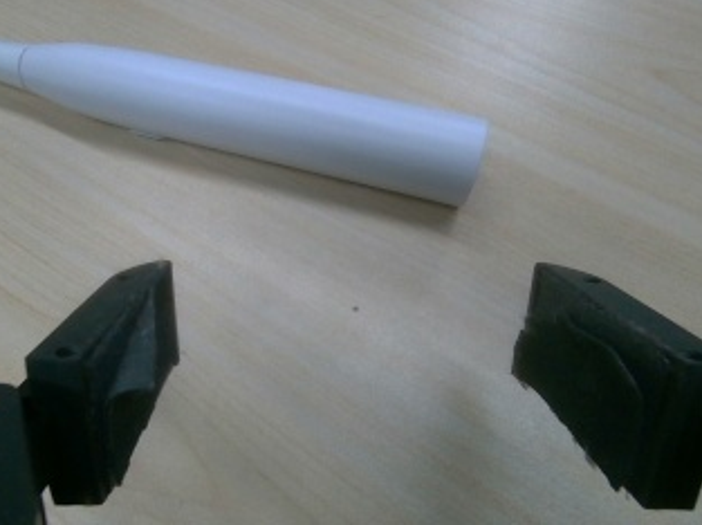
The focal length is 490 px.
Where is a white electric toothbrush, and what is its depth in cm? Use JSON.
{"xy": [200, 111], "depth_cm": 14.8}
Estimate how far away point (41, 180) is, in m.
0.161
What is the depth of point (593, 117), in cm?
17.8
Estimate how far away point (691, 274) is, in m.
0.149
